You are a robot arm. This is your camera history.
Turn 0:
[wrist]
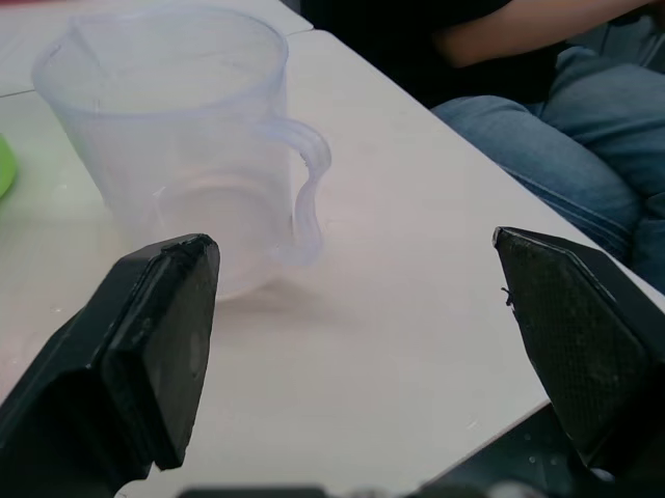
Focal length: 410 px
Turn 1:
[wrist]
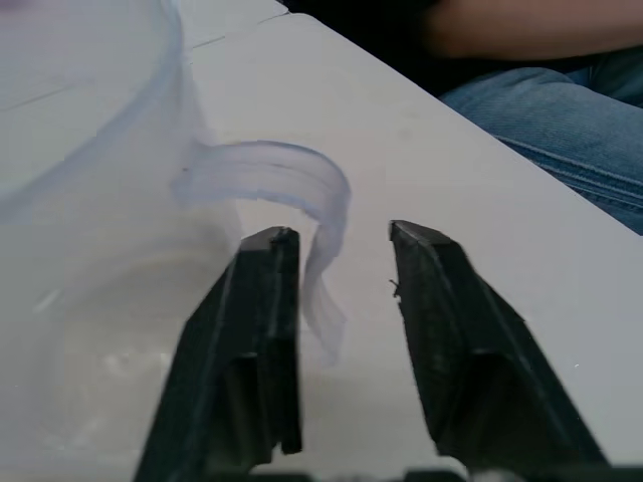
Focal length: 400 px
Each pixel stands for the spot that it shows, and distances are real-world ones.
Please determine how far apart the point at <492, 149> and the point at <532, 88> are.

Roughly 0.279 m

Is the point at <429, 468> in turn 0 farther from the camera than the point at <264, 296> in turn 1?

Yep

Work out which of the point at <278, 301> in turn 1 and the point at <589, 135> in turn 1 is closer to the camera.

The point at <278, 301> in turn 1

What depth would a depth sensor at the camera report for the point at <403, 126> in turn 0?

Roughly 0.309 m

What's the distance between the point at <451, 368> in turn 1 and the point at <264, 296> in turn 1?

Roughly 0.032 m

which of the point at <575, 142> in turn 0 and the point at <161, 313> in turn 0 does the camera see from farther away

The point at <575, 142> in turn 0

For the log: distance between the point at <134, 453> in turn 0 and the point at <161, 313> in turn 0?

Roughly 0.022 m

